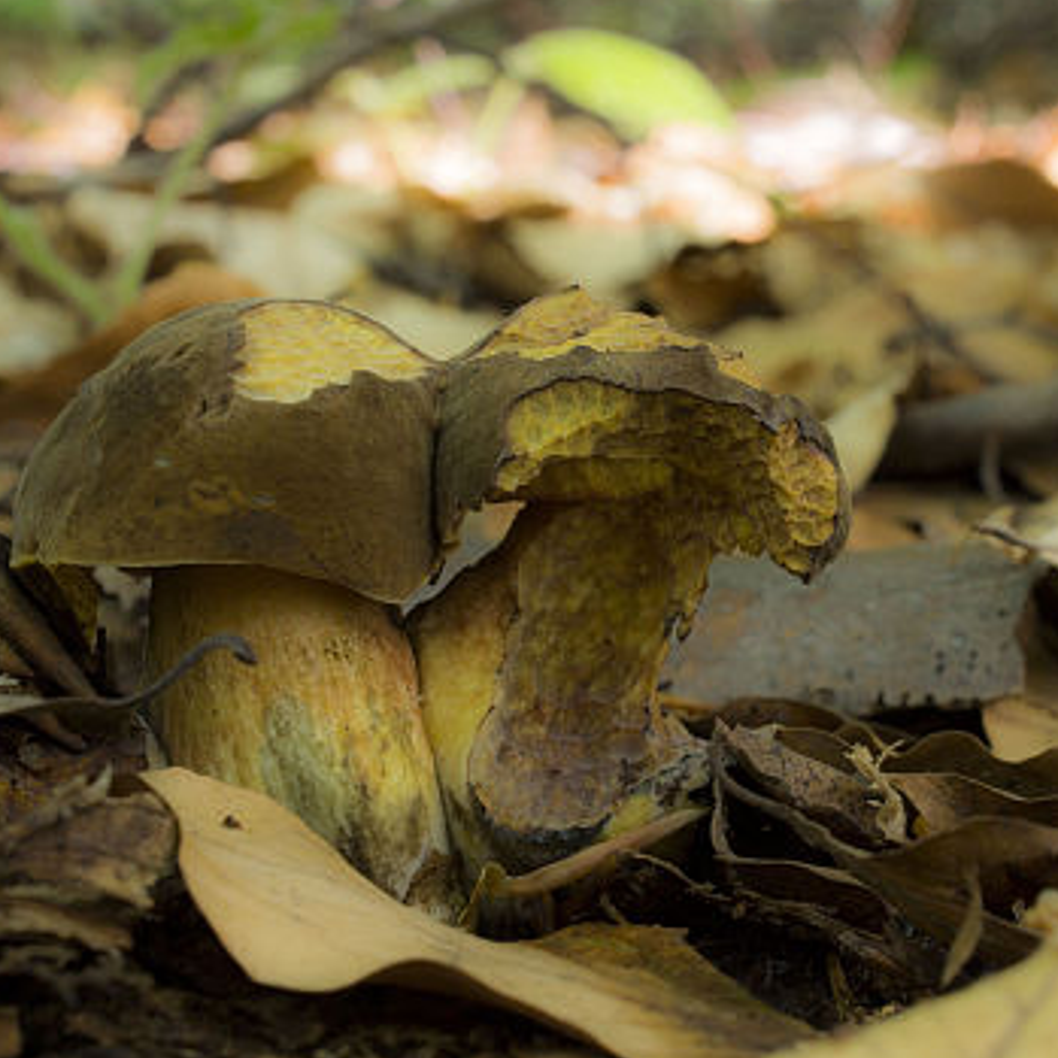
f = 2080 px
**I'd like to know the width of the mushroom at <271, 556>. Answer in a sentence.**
To fit around the mushroom at <271, 556>, the fingers should spread 0.052 metres.

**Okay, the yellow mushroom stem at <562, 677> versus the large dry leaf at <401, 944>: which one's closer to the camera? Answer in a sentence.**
Between the yellow mushroom stem at <562, 677> and the large dry leaf at <401, 944>, the one closer to the camera is the large dry leaf.

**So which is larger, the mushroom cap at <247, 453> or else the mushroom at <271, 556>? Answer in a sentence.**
Between the mushroom at <271, 556> and the mushroom cap at <247, 453>, the bigger item is the mushroom.

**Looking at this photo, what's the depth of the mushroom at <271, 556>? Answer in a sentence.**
The mushroom at <271, 556> appears at a camera distance of 0.254 metres.

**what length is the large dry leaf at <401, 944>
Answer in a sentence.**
The longest measurement of the large dry leaf at <401, 944> is around 0.073 metres.

